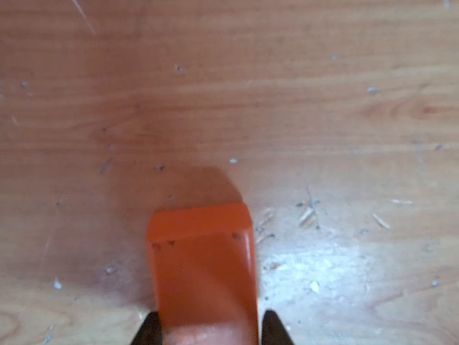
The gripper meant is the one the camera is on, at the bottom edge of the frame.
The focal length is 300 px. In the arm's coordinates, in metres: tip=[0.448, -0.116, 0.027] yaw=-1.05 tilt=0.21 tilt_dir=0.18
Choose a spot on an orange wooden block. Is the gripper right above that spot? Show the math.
Orange wooden block: pixel (202, 269)
Where the gripper would land: (212, 326)
Error right in the picture ≈ -0.003 m
Error up in the picture ≈ 0.025 m
Picture right, in the arm's axes = (cos(yaw), sin(yaw)) = (cos(-1.05), sin(-1.05)) = (0.498, -0.867)
Picture up, in the arm's axes = (-sin(yaw), cos(yaw)) = (0.867, 0.498)
Move = error right × picture right + error up × picture up = -0.003 × (0.498, -0.867) + 0.025 × (0.867, 0.498) = (0.020, 0.015) m
Target = tip + move = (0.448, -0.116) + (0.020, 0.015) = (0.468, -0.101) m
Length of the move = √(0.020² + 0.015²) = 0.025 m
Lined up (within 0.02 m)? 0.025 ≥ 0.02, so no
